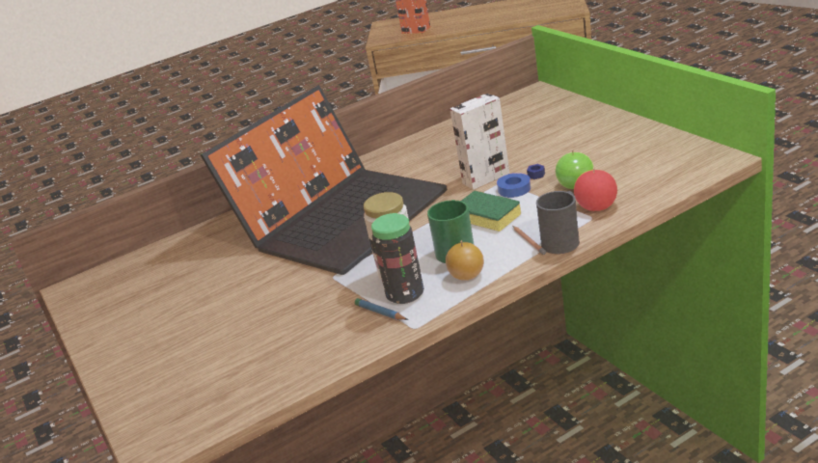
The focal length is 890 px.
Prompt: What's the camera's distance to the sponge seen at [491, 210], in m?
Response: Approximately 1.61 m.

Prompt: 3 m — is the laptop seen at [306, 185] closer than that to the camera?
Response: Yes.

Prompt: For the spot at pixel [382, 155] and the mug seen at [449, 229], whose distance to the camera is larger?
Response: The spot at pixel [382, 155].

Prompt: how far the mug seen at [449, 229] from the nut seen at [535, 171]
Measure in m.
Response: Approximately 0.32 m.

Prompt: Is the spot at pixel [353, 216] farther from the camera than the spot at pixel [238, 116]?
Response: No.

Prompt: quick check: the spot at pixel [531, 206] or the spot at pixel [402, 256] closer to cam?
Response: The spot at pixel [402, 256].

Prompt: Estimate depth: the nut seen at [535, 171]. Measure in m.
Response: Approximately 1.74 m.

